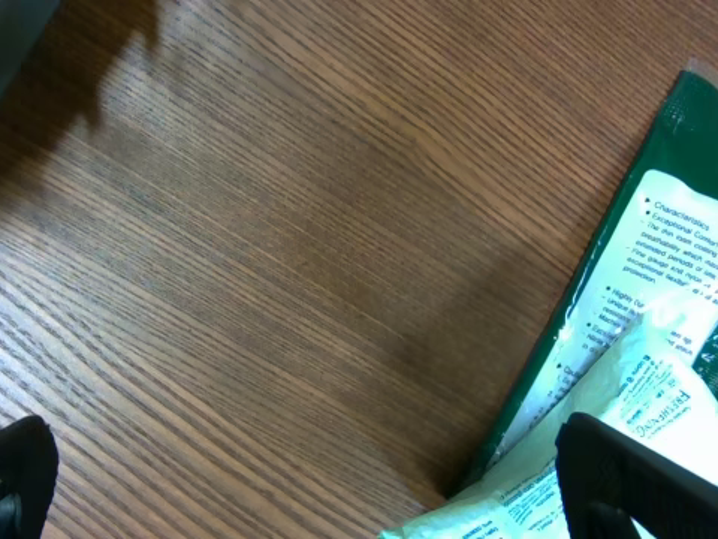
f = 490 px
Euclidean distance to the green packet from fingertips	16.6 centimetres
